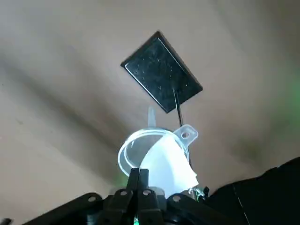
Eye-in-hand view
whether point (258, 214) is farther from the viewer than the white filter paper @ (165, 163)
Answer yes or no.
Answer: yes
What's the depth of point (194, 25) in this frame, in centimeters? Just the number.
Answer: 44.6
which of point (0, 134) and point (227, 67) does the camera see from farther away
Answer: point (0, 134)
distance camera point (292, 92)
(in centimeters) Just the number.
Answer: 54.0
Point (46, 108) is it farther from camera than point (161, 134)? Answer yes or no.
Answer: yes
